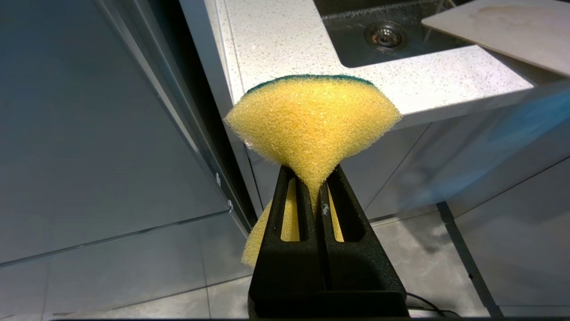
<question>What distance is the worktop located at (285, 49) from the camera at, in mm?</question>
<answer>419 mm</answer>
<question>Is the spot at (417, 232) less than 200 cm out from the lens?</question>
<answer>yes</answer>
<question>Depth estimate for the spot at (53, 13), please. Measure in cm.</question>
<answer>12.3 cm</answer>
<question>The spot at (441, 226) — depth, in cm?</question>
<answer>117.6 cm</answer>
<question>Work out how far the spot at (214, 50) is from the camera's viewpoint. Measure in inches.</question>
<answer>9.6 in</answer>
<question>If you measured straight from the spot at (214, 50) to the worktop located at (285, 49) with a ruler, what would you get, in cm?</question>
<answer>19.6 cm</answer>
